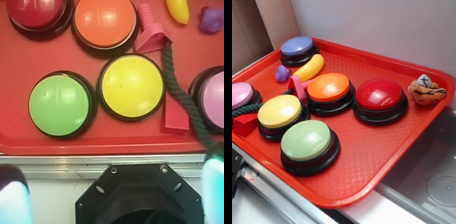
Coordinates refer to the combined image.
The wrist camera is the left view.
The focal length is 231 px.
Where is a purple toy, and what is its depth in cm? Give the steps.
Location: (212, 19)
Edges: (211, 33), (214, 8)
Apparent size = sqrt((214 - 211)^2 + (33 - 8)^2) = 25 px
True size: about 3.0 cm
Distance from the camera = focal length * true size / apparent size = 231 * 3.0 / 25 = 27.7 cm
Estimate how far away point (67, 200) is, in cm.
29.1
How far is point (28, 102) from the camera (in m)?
0.28
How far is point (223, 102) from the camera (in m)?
0.27
